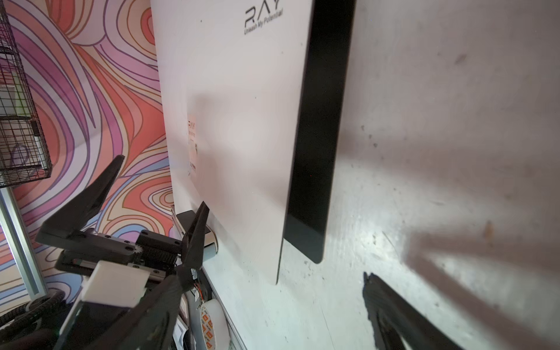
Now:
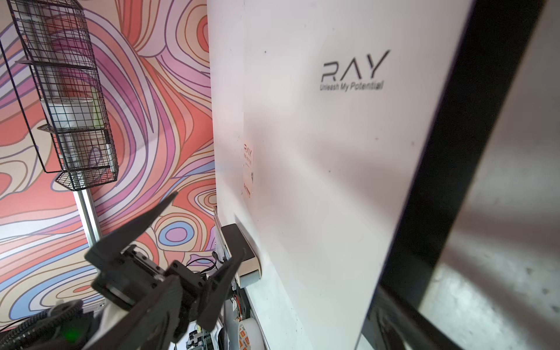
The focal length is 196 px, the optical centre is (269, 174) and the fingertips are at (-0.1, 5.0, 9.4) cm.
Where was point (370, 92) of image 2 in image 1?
[276, 20]
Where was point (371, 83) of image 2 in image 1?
[276, 13]
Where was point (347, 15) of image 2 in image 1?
out of view
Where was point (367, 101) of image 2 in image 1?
[274, 28]
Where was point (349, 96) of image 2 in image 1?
[263, 30]
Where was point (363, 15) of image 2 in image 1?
out of view
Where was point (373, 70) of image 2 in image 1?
[276, 3]
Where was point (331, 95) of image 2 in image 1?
[251, 34]
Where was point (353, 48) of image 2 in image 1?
out of view
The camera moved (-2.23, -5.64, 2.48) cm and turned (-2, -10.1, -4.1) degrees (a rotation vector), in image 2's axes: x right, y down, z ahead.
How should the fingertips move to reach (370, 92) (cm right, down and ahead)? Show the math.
In image 1: (276, 20)
Lens distortion: small, but non-square pixels can throw off triangulation
Depth by eye ≈ 8.9 cm
Right of the camera ≈ 4.6 cm
Down from the camera ≈ -3.5 cm
From the fingertips = (right, down, depth) − fingertips = (4.6, -3.5, 8.9) − (-0.1, 5.0, 9.4) = (4.7, -8.5, -0.5) cm
Between the fingers? no
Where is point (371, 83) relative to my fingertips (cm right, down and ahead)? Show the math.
In image 1: (276, 13)
Lens distortion: small, but non-square pixels can throw off triangulation
Depth by eye ≈ 8.8 cm
Right of the camera ≈ 4.6 cm
Down from the camera ≈ -3.8 cm
From the fingertips = (right, down, depth) − fingertips = (4.6, -3.8, 8.8) − (-0.1, 5.0, 9.4) = (4.7, -8.8, -0.6) cm
Between the fingers? no
